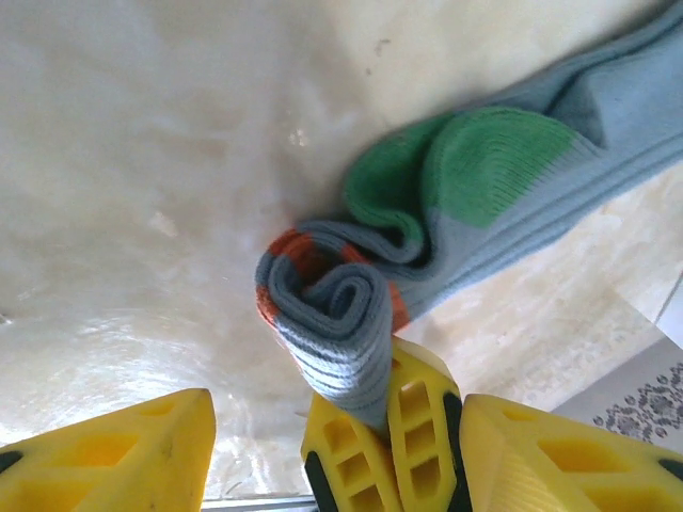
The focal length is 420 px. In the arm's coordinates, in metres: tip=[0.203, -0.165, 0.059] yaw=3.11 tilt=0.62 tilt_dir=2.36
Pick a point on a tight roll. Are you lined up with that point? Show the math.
Tight roll: at (331, 309)
Where the gripper would land if lowered straight down: (298, 336)
Error right in the picture ≈ 0.010 m
Error up in the picture ≈ 0.002 m
Picture right, in the arm's axes = (cos(yaw), sin(yaw)) = (cos(3.11), sin(3.11)) = (-1.000, 0.032)
Picture up, in the arm's axes = (-sin(yaw), cos(yaw)) = (-0.032, -1.000)
Move = error right · picture right + error up · picture up = 0.010 · (-1.000, 0.032) + 0.002 · (-0.032, -1.000) = (-0.010, -0.002) m
Goal = tip + move = (0.203, -0.165) + (-0.010, -0.002) = (0.193, -0.167) m
Length of the move = √((-0.010)² + (-0.002)²) = 0.010 m
Lined up (within 0.02 m)? 0.010 < 0.02, so yes
